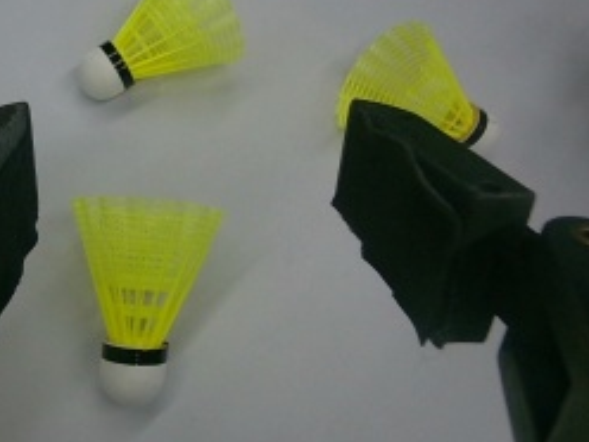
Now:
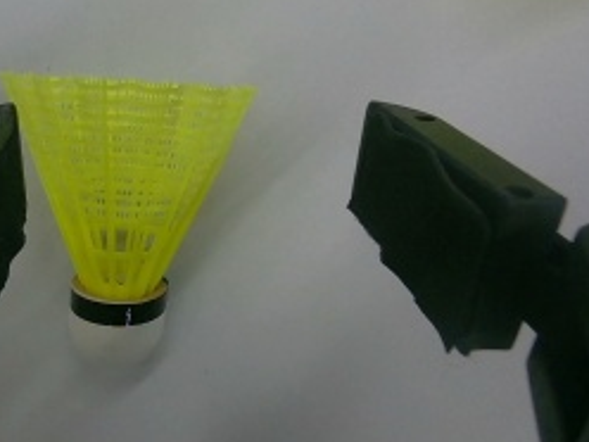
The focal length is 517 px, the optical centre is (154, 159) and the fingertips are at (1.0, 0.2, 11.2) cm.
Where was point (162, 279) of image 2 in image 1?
[166, 338]
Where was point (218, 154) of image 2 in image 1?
[205, 249]
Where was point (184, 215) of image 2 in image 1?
[183, 290]
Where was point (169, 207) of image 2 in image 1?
[174, 280]
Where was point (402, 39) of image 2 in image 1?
[313, 191]
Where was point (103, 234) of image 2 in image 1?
[128, 296]
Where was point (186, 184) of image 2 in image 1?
[185, 265]
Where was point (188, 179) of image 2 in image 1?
[187, 262]
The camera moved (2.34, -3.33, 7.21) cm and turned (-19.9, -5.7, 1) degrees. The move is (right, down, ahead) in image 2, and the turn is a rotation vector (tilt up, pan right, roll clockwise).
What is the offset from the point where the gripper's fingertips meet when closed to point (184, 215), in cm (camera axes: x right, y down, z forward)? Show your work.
Match in image 1: (183, 290)
Lens distortion: small
With the camera's turn undone = (183, 290) rotated by (19.9, 5.7, -1) degrees = (235, 107)
Shift in y = 107 − 215 = -108 px
Pixels from centre = 107 − 159 = -52 px
Depth = (focal length × move down − pixels from centre × move ahead) / shift = (517 × (-3.33) − (-52) × 7.21) / (-108) = (-1721.61 − (-374.92)) / (-108) = -1346.69 / (-108) = 12.5 cm
Right of the camera = (x − centre x) × depth / focal length = (184 − 154) × 12.5 / 517 = 0.7 cm
Down from the camera = (y − centre y) × depth / focal length = (215 − 159) × 12.5 / 517 = 1.4 cm
Offset = (right, down, depth) − fingertips = (0.7, 1.4, 12.5) − (1.0, 0.2, 11.2) = (-0.3, 1.2, 1.3) cm
Would closing now pinch that exact spot? maybe
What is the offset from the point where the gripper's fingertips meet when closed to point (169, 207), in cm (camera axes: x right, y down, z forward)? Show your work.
Match in image 1: (174, 280)
Lens distortion: small
With the camera's turn undone = (174, 280) rotated by (19.9, 5.7, -1) degrees = (226, 97)
Shift in y = 97 − 207 = -110 px
Pixels from centre = 97 − 159 = -62 px
Depth = (focal length × move down − pixels from centre × move ahead) / shift = (517 × (-3.33) − (-62) × 7.21) / (-110) = (-1721.61 − (-447.02)) / (-110) = -1274.59 / (-110) = 11.6 cm
Right of the camera = (x − centre x) × depth / focal length = (169 − 154) × 11.6 / 517 = 0.3 cm
Down from the camera = (y − centre y) × depth / focal length = (207 − 159) × 11.6 / 517 = 1.1 cm
Offset = (right, down, depth) − fingertips = (0.3, 1.1, 11.6) − (1.0, 0.2, 11.2) = (-0.7, 0.9, 0.4) cm
Would closing now pinch that exact spot? yes
